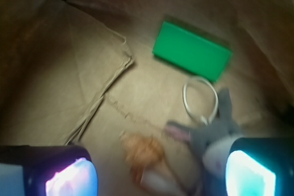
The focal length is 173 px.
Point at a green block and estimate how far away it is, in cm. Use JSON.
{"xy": [192, 51], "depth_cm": 14.0}
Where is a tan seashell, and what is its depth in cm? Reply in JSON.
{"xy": [146, 158], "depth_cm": 11.9}
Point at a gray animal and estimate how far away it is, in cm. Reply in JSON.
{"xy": [215, 137], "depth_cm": 11.5}
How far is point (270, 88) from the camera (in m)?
0.147
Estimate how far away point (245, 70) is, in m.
0.149
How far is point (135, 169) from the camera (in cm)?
12.1
